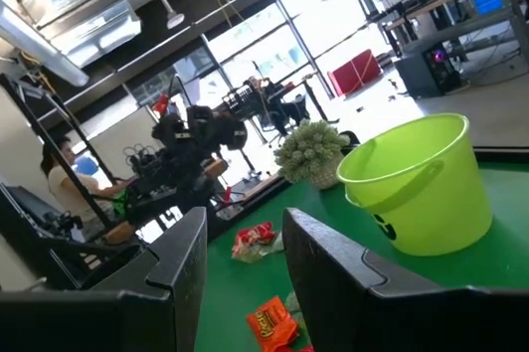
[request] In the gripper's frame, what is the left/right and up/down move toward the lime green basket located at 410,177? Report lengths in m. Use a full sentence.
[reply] The in-plane displacement from the gripper axis to the lime green basket located at 410,177 amounts to 0.173 metres to the right and 0.061 metres down.
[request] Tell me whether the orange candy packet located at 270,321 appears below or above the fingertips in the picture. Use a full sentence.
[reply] The orange candy packet located at 270,321 appears below the fingertips in the picture.
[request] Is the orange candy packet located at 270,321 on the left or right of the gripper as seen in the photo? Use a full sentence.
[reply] The orange candy packet located at 270,321 is positioned to the gripper's right.
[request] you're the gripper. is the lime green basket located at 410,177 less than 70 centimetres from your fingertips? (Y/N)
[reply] Y
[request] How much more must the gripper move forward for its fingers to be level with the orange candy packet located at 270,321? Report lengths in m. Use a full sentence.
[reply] Moving straight along its axis, the tool tip reaches the level of the orange candy packet located at 270,321 after 0.202 metres.
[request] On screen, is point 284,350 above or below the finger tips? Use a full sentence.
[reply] In the picture, point 284,350 is below the finger tips.
